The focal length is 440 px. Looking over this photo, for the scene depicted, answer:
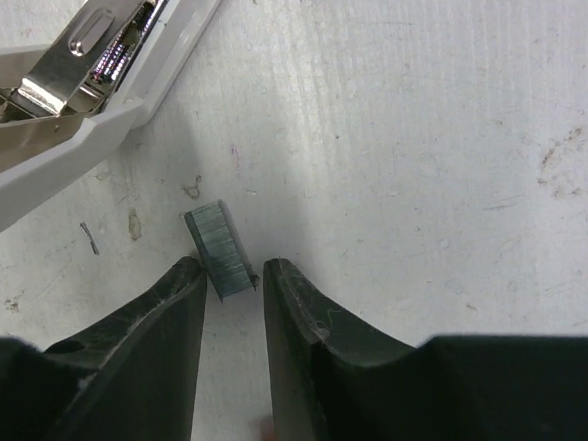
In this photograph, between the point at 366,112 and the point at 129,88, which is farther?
the point at 366,112

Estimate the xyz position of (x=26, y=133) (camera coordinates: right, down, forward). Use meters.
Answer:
(-0.051, -0.017, 0.078)

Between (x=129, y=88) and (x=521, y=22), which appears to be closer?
(x=129, y=88)

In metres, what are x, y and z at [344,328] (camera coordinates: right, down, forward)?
(0.009, 0.021, 0.086)

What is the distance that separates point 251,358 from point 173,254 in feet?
0.157

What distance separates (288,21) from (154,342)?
106 mm

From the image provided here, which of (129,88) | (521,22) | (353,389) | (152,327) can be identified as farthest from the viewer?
(521,22)

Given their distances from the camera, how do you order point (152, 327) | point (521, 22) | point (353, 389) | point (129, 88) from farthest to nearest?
point (521, 22)
point (129, 88)
point (152, 327)
point (353, 389)

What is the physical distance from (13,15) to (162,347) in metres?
0.120

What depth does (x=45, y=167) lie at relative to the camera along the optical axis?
77mm

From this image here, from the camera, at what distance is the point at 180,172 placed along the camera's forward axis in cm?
14.2

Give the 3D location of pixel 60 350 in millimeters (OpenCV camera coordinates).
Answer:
(-39, 22, 69)

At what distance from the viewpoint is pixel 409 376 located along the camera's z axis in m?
0.037

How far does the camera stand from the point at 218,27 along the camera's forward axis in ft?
0.440

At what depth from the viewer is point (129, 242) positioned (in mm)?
145

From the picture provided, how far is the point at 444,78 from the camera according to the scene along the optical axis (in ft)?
0.475

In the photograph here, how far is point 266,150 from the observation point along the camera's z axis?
0.471 ft

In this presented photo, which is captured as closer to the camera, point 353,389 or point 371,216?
point 353,389

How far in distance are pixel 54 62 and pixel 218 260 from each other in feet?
0.259

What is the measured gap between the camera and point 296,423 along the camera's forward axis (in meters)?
0.078

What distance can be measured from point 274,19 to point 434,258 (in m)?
0.096

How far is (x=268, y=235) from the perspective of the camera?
0.491 feet

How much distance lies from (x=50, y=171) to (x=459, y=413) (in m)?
0.080
